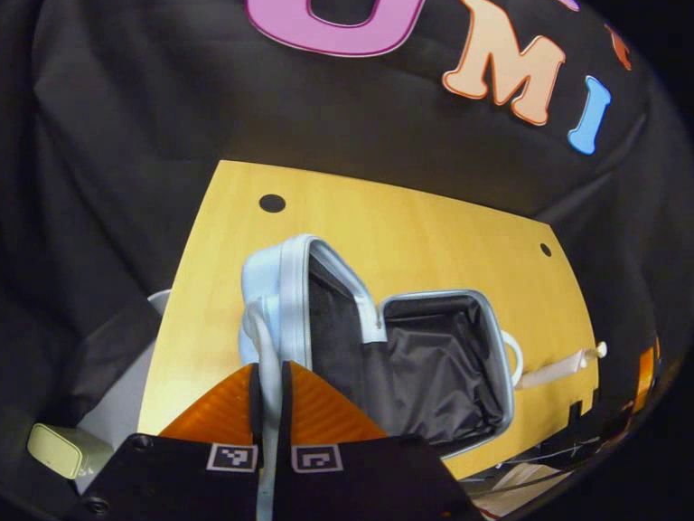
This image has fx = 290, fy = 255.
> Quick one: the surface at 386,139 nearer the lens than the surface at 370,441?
no
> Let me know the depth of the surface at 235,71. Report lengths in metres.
0.387 m
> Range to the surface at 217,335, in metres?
0.371 m
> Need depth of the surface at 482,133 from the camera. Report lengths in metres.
0.554 m
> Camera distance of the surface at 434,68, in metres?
0.412 m
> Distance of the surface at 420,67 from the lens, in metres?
0.412 m
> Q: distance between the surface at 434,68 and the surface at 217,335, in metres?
0.639 m
